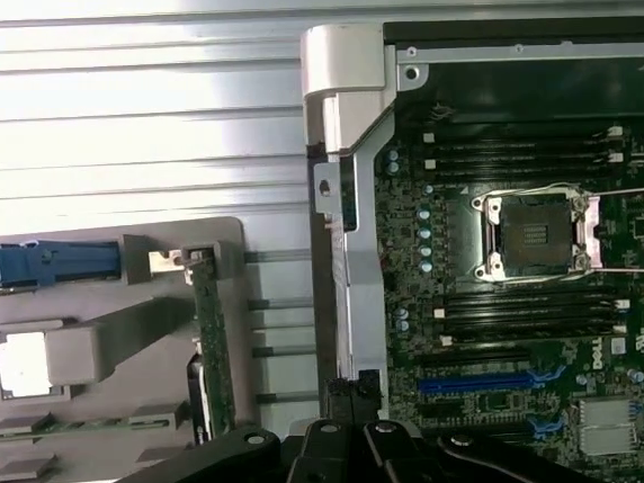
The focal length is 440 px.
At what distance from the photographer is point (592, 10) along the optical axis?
0.368 m

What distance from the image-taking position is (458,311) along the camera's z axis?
35.0cm

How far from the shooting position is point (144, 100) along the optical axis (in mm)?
369

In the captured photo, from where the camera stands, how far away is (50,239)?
1.191 ft

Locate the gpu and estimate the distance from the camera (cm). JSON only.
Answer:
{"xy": [209, 343], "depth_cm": 29.8}

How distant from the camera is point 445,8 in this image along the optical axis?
0.368 m

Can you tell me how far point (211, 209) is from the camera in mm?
370

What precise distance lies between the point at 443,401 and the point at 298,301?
14.3cm

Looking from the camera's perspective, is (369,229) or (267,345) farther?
(267,345)

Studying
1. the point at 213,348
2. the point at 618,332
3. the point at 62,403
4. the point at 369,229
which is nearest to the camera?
the point at 369,229

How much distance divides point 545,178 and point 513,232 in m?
0.050

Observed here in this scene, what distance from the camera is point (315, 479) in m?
0.081

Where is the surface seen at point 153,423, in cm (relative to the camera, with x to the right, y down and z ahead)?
(-13.0, 14.1, 33.8)

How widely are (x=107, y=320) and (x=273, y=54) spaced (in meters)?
0.245

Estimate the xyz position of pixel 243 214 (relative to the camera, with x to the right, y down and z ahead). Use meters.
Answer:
(-0.065, -0.022, 0.370)

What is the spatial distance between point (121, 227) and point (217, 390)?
0.159 m

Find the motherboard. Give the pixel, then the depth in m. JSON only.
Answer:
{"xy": [533, 320], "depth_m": 0.351}

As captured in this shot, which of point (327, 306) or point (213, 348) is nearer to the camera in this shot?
point (213, 348)

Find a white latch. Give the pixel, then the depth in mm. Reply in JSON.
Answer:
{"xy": [347, 78], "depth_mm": 202}

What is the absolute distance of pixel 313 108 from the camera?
0.728ft
